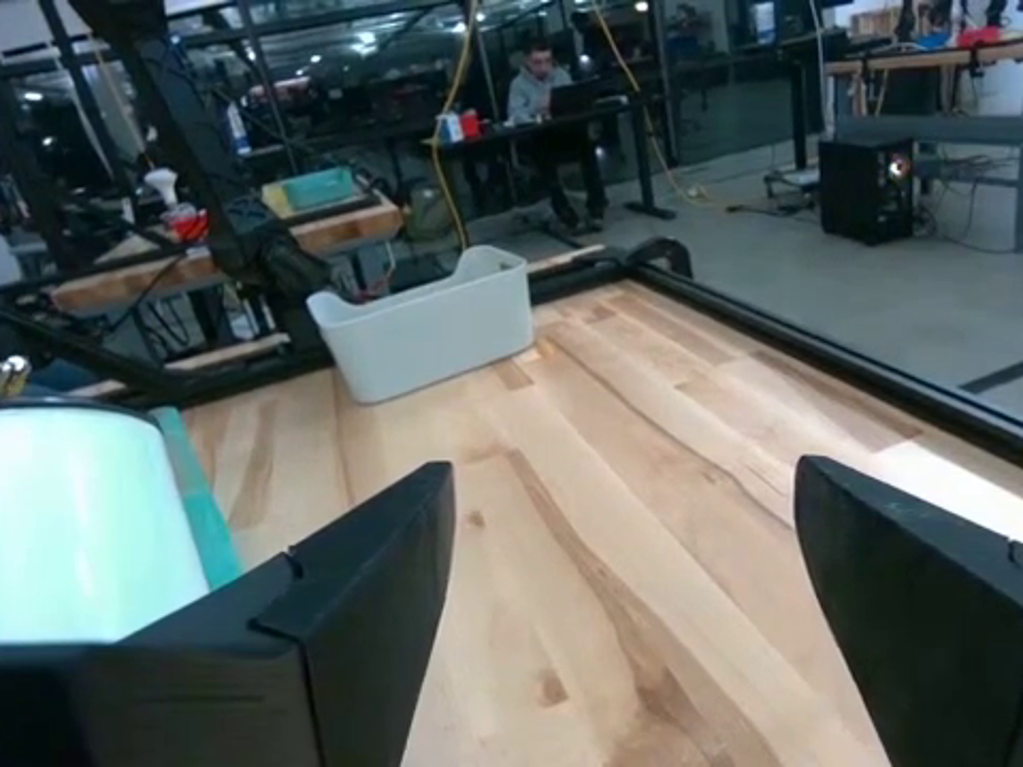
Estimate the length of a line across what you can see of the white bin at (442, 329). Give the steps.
Physical span: about 17.9 cm
Edge pixels: (330, 352), (526, 294)
Span in pixels = sqrt((526 - 330)^2 + (352 - 294)^2) = 204 px
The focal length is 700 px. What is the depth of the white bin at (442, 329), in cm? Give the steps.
Depth = focal length * physical span / span in pixels = 700 * 17.9 / 204 = 61.4 cm
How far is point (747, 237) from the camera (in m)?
3.927
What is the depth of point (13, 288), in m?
1.580
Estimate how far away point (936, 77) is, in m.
3.497
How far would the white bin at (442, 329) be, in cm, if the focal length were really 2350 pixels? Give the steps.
Depth = focal length * physical span / span in pixels = 2350 * 17.9 / 204 = 206.2 cm
